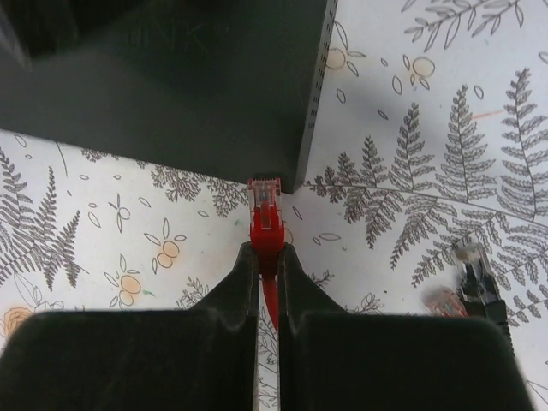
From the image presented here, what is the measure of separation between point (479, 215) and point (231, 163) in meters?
0.102

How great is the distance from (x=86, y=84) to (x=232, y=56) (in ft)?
0.209

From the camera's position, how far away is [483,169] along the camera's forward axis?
0.130 m

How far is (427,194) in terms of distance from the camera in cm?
13.7

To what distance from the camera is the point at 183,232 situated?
0.561 ft

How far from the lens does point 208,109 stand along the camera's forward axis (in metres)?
0.126

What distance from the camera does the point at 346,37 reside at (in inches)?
5.14

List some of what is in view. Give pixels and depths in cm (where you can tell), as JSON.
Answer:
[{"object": "black plug", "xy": [475, 282], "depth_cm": 12.9}, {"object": "red cable", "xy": [270, 300]}, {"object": "dark grey switch box", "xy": [171, 86], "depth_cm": 12.7}, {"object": "fern-print cloth", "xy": [428, 128], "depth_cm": 13.1}]

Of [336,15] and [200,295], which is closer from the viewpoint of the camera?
[336,15]

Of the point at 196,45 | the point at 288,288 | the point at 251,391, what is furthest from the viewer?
the point at 196,45

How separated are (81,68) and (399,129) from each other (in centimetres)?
13.0

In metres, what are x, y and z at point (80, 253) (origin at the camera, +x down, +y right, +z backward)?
(0.026, -0.112, -0.192)

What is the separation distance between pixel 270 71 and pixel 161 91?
44 millimetres

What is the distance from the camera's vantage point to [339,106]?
138 millimetres

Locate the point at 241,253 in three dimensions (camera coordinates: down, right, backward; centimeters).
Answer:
(1.7, -1.2, -13.0)

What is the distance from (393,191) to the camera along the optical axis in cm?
14.0

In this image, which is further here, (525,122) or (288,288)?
(525,122)

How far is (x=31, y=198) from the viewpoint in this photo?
0.192 metres
